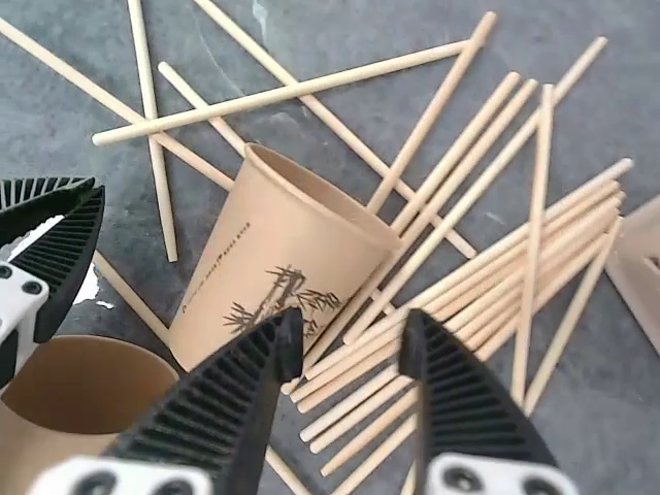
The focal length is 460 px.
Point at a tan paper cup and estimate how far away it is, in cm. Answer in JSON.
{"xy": [292, 242], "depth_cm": 16.1}
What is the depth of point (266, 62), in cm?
22.8
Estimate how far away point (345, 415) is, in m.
0.23
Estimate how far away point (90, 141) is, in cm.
23.3
